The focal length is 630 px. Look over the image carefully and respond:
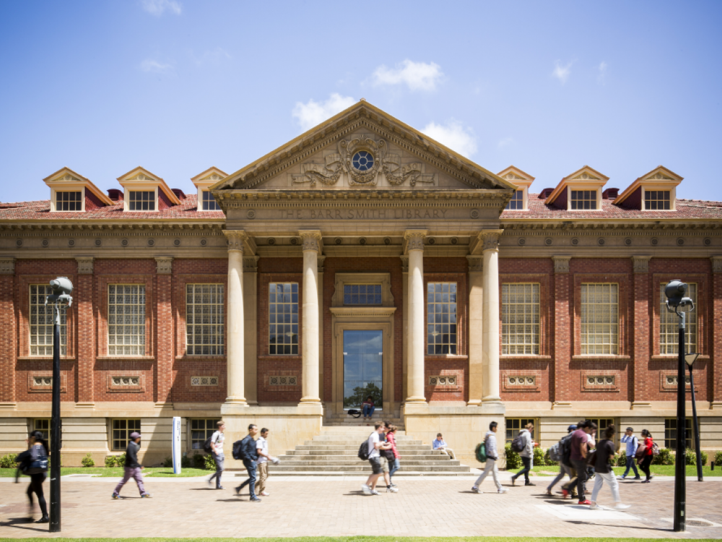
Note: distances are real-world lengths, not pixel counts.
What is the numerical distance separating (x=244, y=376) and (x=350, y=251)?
291 inches

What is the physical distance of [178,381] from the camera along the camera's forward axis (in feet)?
94.4

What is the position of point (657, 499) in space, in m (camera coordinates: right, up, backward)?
(7.78, -5.98, -16.53)

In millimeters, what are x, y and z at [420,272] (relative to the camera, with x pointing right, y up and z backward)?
(2392, -50, -25266)

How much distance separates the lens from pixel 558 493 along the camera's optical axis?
17000mm

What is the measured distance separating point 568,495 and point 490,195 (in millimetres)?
12390

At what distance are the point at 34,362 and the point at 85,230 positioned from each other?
21.4 ft

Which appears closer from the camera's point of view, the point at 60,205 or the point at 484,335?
the point at 484,335

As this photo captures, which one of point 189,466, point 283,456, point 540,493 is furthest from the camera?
point 189,466

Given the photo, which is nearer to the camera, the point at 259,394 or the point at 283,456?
the point at 283,456

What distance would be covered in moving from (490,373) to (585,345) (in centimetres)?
686

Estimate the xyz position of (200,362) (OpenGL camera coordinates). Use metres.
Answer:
(-7.31, -4.16, -28.84)

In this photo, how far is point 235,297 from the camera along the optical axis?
25.2m

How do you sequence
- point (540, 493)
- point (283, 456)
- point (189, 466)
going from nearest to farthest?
point (540, 493) < point (283, 456) < point (189, 466)

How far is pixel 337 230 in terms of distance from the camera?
25.4 meters

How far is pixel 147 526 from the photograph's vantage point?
42.1 feet

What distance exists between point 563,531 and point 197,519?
755cm

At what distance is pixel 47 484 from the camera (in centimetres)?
1927

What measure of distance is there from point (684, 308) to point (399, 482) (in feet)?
32.0

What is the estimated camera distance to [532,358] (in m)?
28.8

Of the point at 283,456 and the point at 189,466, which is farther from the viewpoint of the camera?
the point at 189,466

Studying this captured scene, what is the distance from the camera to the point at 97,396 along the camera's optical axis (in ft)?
94.3

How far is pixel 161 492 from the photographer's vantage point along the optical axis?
17750 mm
